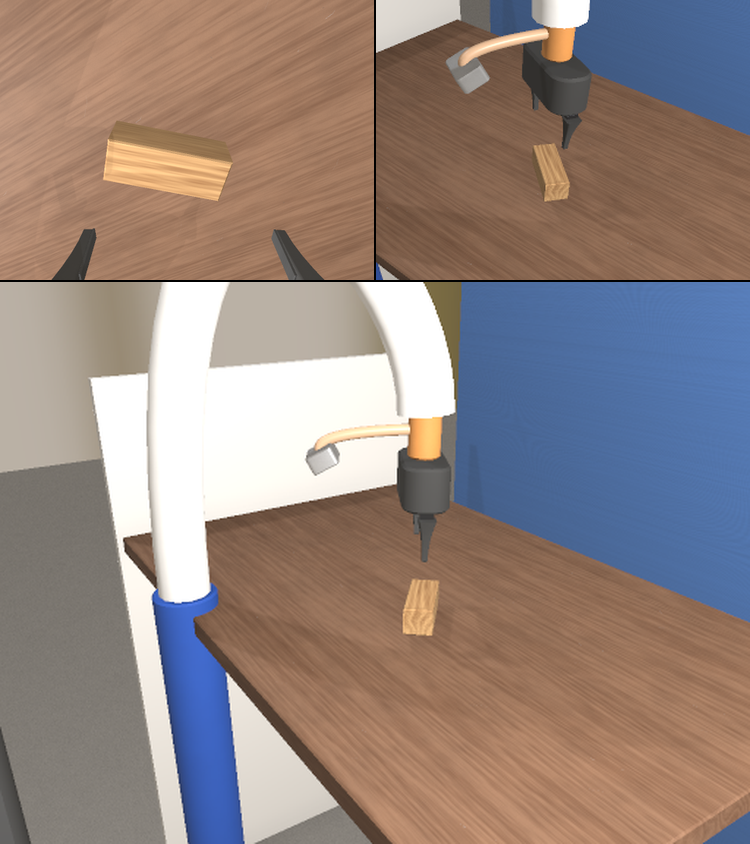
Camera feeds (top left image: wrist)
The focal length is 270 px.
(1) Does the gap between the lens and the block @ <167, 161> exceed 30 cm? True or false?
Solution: false
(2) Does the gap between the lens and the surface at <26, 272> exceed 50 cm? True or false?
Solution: false
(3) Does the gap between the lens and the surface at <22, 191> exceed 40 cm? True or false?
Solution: false
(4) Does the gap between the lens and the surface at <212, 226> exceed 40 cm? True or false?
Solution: false
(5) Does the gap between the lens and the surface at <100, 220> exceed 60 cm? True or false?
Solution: false
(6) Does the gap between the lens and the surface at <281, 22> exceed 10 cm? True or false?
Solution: true
